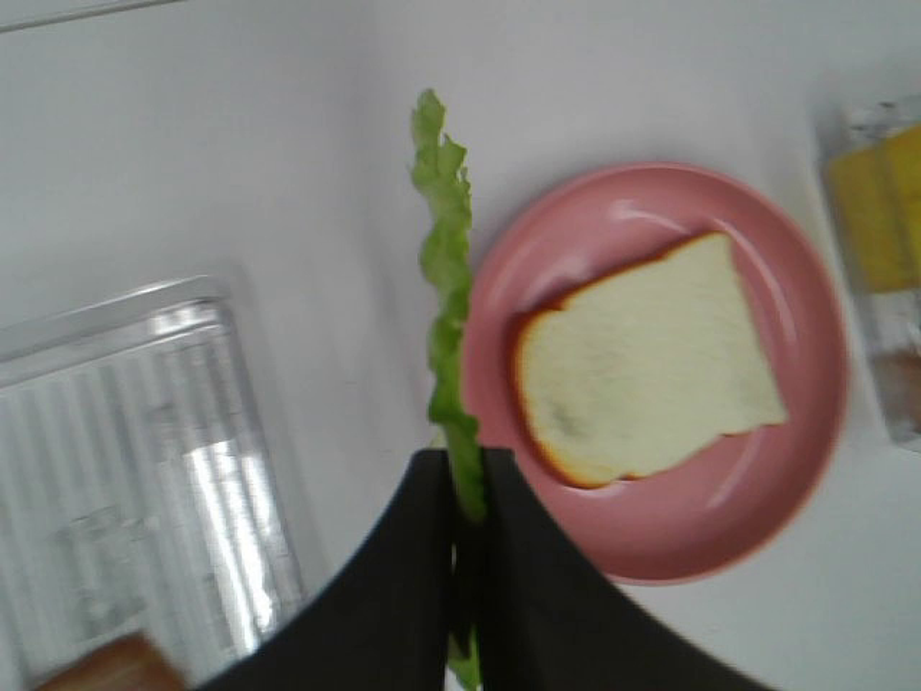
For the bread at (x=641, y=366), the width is 12.9 centimeters.
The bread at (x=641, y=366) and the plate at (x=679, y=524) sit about 8.9 centimeters from each other.
